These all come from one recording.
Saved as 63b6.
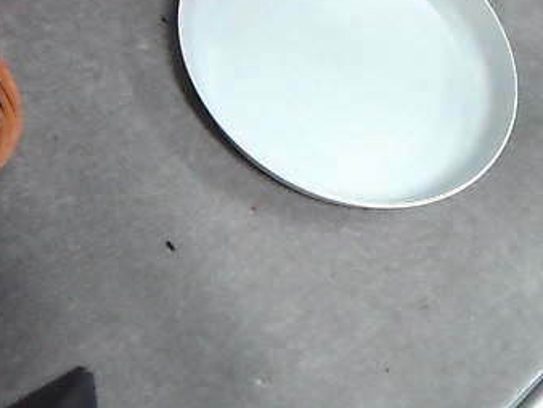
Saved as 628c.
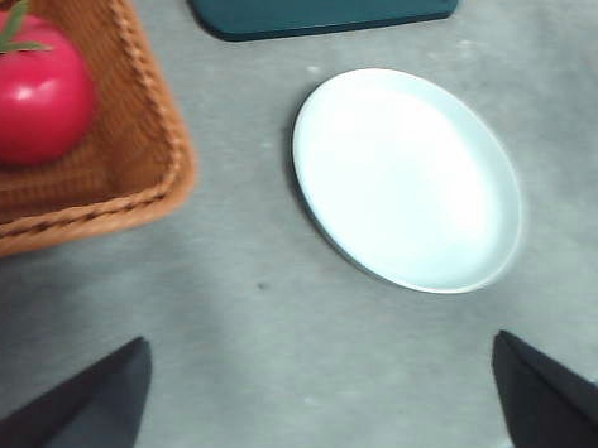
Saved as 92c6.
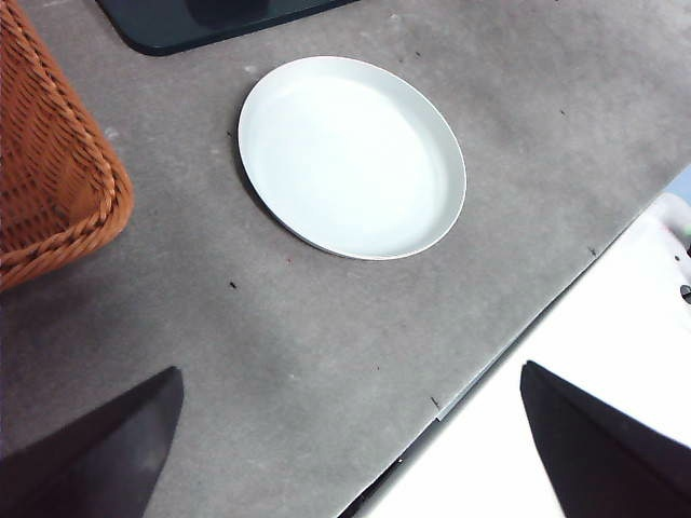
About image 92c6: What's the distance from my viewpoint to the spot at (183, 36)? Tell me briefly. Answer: Approximately 15.2 in.
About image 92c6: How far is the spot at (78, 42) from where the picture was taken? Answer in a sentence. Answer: It's about 14.1 in away.
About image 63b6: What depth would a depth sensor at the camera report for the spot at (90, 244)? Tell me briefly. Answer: 12.8 in or so.
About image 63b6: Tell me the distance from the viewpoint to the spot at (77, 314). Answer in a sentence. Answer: I'd say 12.3 in.
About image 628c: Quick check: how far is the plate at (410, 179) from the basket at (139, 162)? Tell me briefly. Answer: roughly 8.1 in
